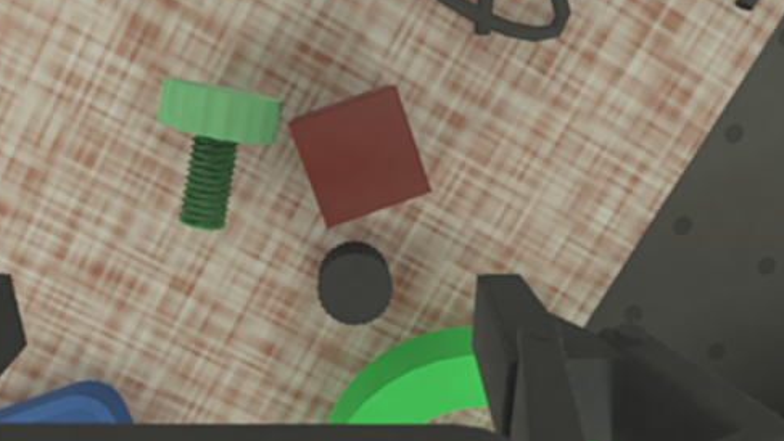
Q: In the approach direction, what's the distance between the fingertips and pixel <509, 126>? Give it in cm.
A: 10 cm
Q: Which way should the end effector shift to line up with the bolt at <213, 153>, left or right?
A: left
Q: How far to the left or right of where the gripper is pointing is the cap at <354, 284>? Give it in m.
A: right 0.02 m
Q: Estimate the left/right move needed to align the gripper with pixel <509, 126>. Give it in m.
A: right 0.08 m
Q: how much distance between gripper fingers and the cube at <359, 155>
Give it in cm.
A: 7 cm
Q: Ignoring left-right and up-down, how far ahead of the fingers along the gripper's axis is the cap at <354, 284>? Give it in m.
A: 0.07 m
